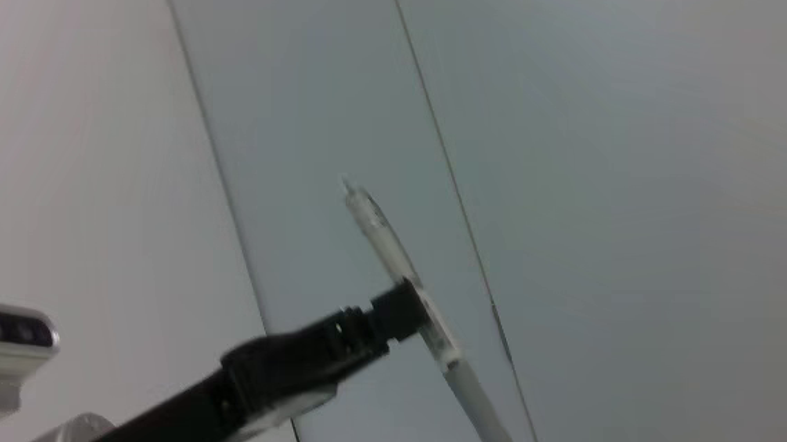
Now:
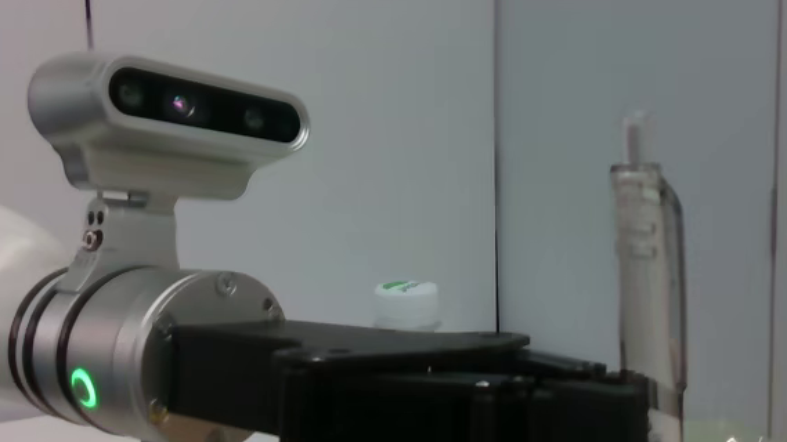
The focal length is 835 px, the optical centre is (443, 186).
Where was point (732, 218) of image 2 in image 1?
[472, 340]
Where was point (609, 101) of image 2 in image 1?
[351, 271]
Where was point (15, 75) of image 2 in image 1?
out of view
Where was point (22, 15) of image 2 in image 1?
out of view
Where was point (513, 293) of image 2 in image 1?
out of view
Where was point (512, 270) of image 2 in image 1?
out of view
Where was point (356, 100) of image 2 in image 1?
[117, 339]
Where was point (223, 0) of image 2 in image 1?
out of view
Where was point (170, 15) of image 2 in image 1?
out of view
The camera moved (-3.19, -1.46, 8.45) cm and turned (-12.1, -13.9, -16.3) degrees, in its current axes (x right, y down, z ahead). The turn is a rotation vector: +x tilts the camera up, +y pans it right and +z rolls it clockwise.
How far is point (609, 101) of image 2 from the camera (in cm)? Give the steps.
Same point in image 1: (351, 271)
Lens distortion: small
Without the rotation = (351, 271) rotated by (12.1, 13.9, 16.3) degrees = (558, 95)
Disparity in x = 558 − 609 = -51 px
Pixels from centre = 558 − 443 = 115 px
Depth = (focal length × move right − pixels from centre × move ahead) ÷ disparity = (835 × (-3.19) − 115 × 8.45) ÷ (-51) = (-2663.65 − 971.75) ÷ (-51) = -3635.4 ÷ (-51) = 71.3 cm
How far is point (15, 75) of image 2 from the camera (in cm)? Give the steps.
Same point in image 1: out of view, so can't triangulate
Estimated depth ≈ 69.7 cm
